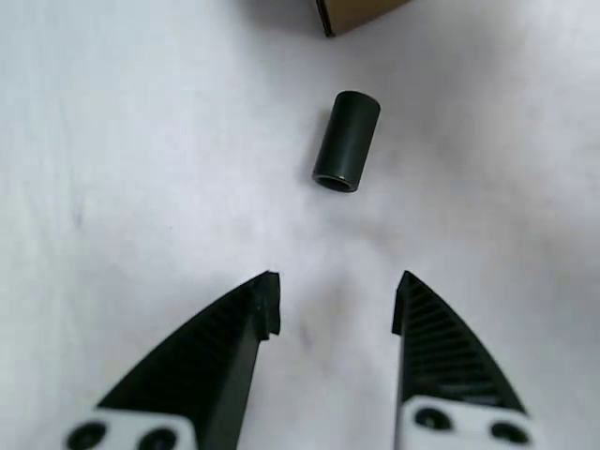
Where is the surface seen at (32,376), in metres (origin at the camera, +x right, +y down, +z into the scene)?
(-0.113, 0.064, 0.178)

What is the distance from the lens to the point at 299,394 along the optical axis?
0.150m

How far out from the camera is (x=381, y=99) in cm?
17.5

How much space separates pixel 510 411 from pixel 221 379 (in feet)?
0.182

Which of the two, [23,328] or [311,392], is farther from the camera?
[23,328]

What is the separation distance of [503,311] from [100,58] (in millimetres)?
221

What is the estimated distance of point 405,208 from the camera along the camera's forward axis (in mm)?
160

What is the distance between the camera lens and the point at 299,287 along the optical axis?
0.161 m

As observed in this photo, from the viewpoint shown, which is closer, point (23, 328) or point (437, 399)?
point (437, 399)

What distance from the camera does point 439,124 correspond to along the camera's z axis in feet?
0.545

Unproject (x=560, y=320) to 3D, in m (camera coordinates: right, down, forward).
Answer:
(0.084, 0.031, 0.138)

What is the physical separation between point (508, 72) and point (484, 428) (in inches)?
5.58

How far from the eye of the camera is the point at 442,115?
167mm

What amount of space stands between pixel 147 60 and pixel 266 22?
63 mm

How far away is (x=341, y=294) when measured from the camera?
157 millimetres

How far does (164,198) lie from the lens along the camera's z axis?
18.7 centimetres

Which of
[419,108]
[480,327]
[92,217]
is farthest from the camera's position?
[92,217]

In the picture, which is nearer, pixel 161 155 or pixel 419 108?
pixel 419 108

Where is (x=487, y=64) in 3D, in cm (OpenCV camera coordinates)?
(7.4, -6.4, 16.8)

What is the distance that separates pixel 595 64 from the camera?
15.8 centimetres

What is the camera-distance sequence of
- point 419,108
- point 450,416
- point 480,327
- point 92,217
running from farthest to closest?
point 92,217 → point 419,108 → point 480,327 → point 450,416

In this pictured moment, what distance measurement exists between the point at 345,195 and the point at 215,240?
0.186 ft
